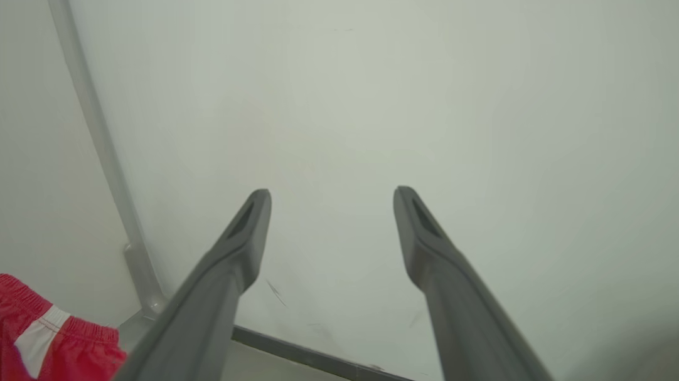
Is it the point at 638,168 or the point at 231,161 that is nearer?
the point at 638,168

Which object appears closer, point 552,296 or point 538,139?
point 538,139

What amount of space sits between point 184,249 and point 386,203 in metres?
0.45

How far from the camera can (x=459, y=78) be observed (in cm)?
33.3

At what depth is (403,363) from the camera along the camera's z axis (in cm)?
52.9

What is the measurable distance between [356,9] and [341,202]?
9.56 inches

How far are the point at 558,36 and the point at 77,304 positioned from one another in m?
0.82

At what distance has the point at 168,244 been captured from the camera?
0.65 meters

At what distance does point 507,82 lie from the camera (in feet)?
1.04

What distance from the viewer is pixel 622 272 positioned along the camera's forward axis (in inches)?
13.64

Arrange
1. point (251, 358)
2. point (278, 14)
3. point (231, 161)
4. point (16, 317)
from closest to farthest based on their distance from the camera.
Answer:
point (16, 317)
point (278, 14)
point (231, 161)
point (251, 358)

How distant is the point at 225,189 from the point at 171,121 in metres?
0.15

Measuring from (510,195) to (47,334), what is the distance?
1.531 feet

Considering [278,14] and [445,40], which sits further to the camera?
[278,14]

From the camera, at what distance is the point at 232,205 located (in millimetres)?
535

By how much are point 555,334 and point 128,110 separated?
2.451 ft

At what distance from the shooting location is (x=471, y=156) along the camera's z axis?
35.9 cm

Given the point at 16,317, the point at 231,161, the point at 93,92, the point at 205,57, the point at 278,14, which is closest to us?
the point at 16,317

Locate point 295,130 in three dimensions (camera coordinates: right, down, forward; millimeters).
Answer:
(-62, -84, 431)

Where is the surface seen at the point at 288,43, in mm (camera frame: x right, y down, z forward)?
(-63, -185, 387)

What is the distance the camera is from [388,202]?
1.381 feet

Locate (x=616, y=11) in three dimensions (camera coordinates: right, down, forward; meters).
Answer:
(0.232, -0.150, 0.266)

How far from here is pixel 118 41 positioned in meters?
0.49
